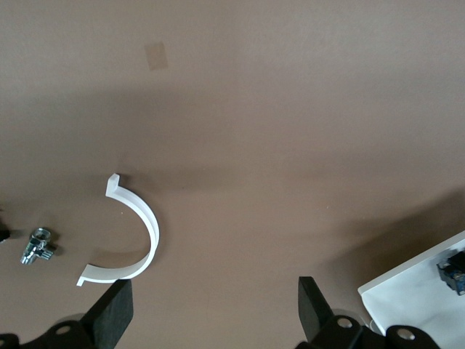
**Question:** Does the end effector need a leftward or rightward shift to align with the small metal fitting?
**Answer:** left

**Question:** How far is the small metal fitting from me, looking through this camera? Report lengths in cm.
**Answer:** 41.0

